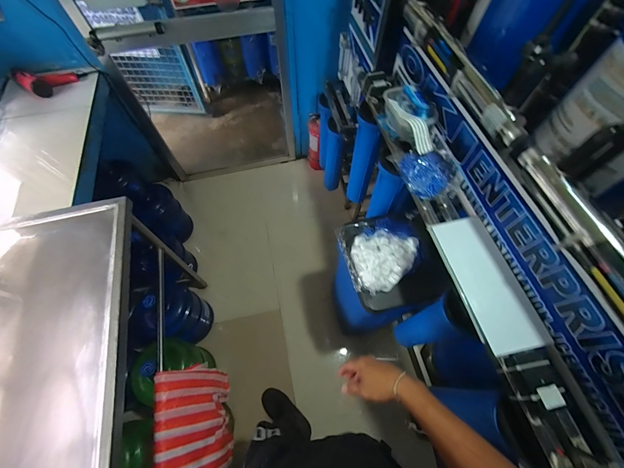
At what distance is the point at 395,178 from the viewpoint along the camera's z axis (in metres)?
0.89

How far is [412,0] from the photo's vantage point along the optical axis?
743 millimetres

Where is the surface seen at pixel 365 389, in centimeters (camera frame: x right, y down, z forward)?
(10.0, 29.4, 50.5)

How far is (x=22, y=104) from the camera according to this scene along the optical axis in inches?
44.10

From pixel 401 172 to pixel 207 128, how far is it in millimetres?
2030

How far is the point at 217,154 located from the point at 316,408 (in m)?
2.02

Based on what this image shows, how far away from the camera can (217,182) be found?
196.3 cm

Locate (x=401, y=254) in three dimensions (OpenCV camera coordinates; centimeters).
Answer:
(28.6, 6.4, 85.1)

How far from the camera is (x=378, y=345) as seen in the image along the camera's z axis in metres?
1.47

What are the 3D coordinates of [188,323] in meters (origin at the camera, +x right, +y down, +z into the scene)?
(-0.571, 0.416, 1.240)

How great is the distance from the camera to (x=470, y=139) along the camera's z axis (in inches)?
25.96

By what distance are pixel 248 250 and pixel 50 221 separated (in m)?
1.06

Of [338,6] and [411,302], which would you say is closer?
[411,302]

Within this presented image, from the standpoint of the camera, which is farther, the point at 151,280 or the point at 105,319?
the point at 151,280

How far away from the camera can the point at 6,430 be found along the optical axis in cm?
63.9

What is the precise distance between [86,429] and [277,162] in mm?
1723

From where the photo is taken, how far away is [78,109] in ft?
3.93

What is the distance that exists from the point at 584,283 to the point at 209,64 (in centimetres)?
250.6

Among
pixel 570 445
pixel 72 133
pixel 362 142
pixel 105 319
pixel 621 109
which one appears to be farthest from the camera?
pixel 72 133

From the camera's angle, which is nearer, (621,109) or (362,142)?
(621,109)

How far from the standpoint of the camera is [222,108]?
2.43m

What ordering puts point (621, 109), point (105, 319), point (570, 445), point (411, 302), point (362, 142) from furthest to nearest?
point (362, 142)
point (411, 302)
point (105, 319)
point (570, 445)
point (621, 109)

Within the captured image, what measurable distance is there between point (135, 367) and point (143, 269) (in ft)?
1.49
